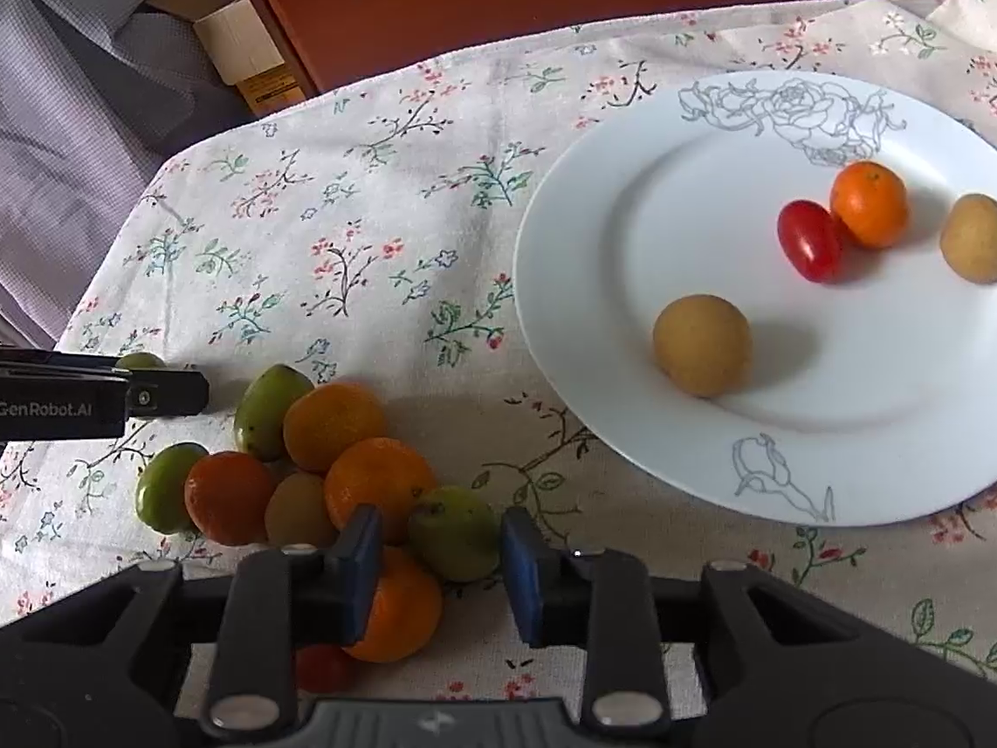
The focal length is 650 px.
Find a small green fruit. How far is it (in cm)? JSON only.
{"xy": [455, 533], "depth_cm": 16.2}
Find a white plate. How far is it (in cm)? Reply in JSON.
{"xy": [619, 219], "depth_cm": 22.7}
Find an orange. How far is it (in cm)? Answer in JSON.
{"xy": [401, 616], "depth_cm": 15.4}
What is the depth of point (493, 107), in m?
0.307
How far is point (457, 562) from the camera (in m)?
0.164
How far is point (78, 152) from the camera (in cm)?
50.0
